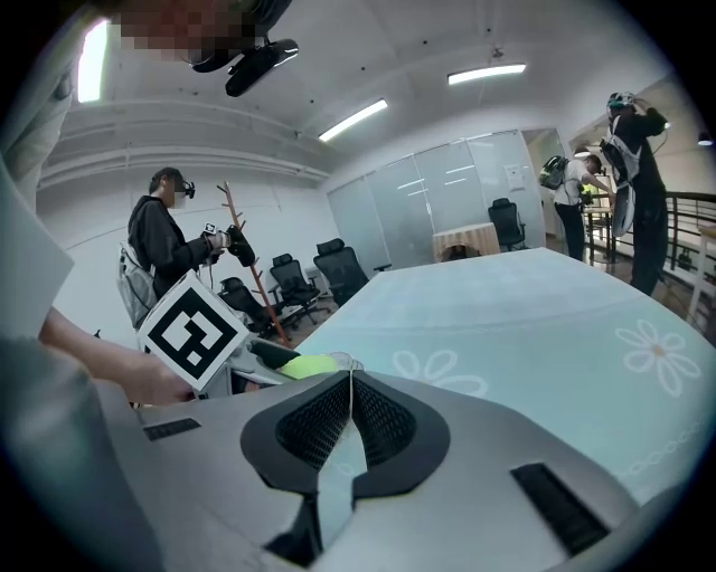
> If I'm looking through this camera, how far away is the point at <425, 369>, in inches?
roughly 8.3 in
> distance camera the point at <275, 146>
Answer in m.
roughly 2.527 m
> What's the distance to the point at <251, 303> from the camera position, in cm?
roughly 176.5 cm
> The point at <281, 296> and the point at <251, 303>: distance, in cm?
roughly 71.7 cm
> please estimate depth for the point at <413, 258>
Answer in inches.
roughly 132.5 in
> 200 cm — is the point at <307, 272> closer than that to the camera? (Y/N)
N
